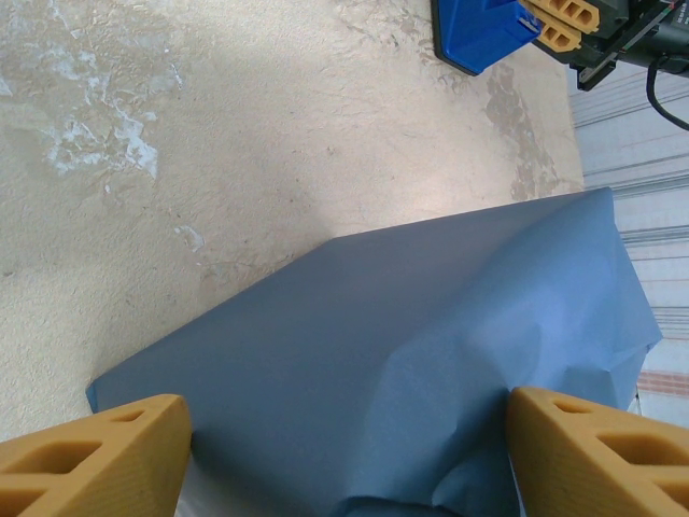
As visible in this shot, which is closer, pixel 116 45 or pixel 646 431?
pixel 646 431

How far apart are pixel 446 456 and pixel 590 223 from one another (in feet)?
0.303

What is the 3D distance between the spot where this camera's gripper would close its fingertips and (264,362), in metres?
0.026

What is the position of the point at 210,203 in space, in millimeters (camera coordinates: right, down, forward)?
(-64, -26, 207)

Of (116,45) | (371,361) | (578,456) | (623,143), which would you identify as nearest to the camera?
(578,456)

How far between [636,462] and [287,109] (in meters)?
0.225

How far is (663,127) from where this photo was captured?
1.837 feet

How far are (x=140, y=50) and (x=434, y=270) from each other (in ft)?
0.550

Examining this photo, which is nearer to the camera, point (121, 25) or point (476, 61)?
point (121, 25)

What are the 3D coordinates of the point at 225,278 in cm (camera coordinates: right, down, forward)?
(-5.7, 1.1, 20.9)

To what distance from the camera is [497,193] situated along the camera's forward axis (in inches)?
15.88

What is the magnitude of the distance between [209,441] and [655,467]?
0.079 metres

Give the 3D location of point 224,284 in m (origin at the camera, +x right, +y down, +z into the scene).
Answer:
(-0.058, 0.014, 0.209)

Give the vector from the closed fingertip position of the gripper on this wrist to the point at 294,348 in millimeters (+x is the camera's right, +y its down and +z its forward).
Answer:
(-13, -10, 14)

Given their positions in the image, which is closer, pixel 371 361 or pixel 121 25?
pixel 371 361

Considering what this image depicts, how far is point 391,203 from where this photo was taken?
298 millimetres

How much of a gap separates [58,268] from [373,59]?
0.782 feet

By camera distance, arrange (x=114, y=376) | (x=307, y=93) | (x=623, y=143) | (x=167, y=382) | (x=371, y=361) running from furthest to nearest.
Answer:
1. (x=623, y=143)
2. (x=307, y=93)
3. (x=114, y=376)
4. (x=167, y=382)
5. (x=371, y=361)

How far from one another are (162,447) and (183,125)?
0.527 ft

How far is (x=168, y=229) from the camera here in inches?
7.58

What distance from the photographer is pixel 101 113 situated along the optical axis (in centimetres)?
17.7

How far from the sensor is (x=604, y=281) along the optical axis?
0.128m

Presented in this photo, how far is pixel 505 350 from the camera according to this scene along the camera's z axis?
95 mm

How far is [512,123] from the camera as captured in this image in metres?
0.439

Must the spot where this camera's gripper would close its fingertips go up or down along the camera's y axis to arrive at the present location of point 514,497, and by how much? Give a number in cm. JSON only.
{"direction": "down", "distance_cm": 1.8}

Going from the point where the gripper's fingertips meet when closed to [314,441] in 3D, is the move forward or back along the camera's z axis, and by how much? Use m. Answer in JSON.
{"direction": "back", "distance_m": 0.020}

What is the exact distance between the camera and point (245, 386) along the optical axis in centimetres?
10.0
